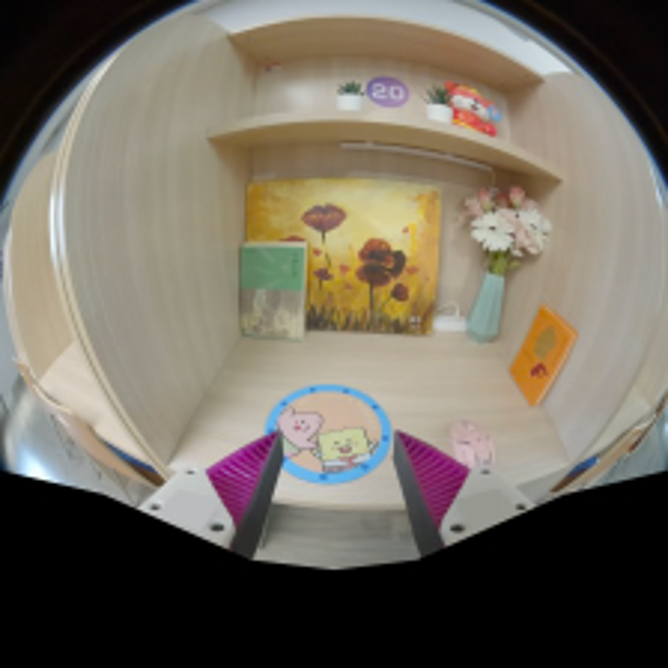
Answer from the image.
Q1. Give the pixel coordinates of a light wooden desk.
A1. (210, 418)

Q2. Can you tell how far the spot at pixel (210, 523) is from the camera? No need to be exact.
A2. Around 6cm

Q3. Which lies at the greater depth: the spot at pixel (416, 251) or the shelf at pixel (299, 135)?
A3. The spot at pixel (416, 251)

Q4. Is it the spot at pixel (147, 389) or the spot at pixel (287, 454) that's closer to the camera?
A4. The spot at pixel (147, 389)

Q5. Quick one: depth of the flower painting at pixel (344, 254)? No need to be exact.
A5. Around 62cm

